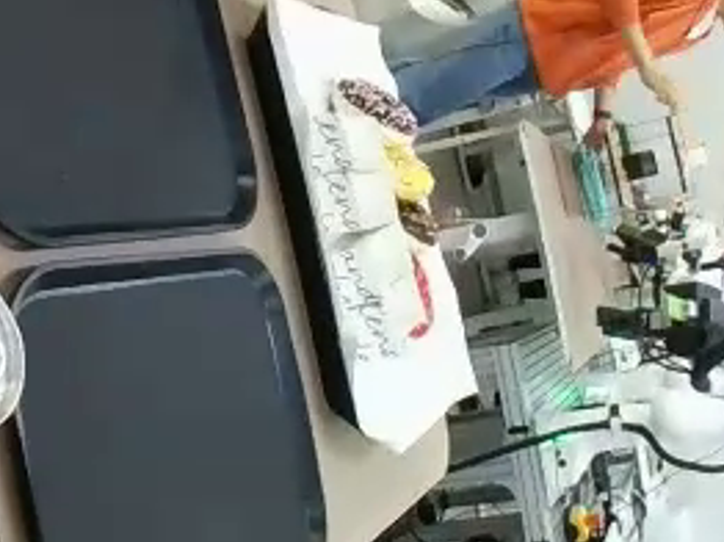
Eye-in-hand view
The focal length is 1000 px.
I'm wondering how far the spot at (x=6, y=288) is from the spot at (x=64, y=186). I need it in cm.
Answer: The distance from the spot at (x=64, y=186) to the spot at (x=6, y=288) is 8.8 centimeters.
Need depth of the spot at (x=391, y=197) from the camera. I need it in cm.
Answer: Relative to the camera, the spot at (x=391, y=197) sits at a depth of 96.0 centimeters.
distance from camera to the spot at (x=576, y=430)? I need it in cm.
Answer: The estimated depth of the spot at (x=576, y=430) from the camera is 268.8 centimeters.
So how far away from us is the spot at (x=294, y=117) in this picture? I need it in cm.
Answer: Seen from the camera, the spot at (x=294, y=117) lies at a depth of 82.2 centimeters.
